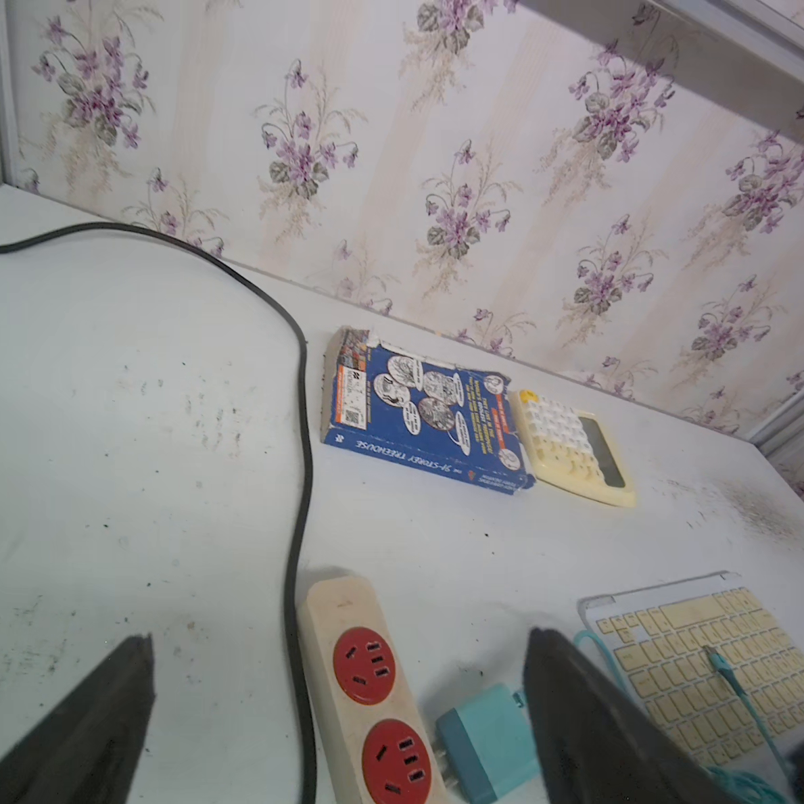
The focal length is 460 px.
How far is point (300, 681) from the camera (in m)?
0.25
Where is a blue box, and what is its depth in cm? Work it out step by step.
Pixel: (409, 410)
Endpoints: (324, 381), (516, 433)
Apparent span = √((516 - 324)² + (433 - 381)²) = 199 px
Actual span ≈ 19.9 cm
Distance = focal length · actual span / apparent span = 460 · 19.9 / 199 = 46.0 cm
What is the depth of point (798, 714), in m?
0.37
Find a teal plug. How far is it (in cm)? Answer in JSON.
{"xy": [485, 734], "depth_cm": 24.5}
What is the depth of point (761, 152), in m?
0.54
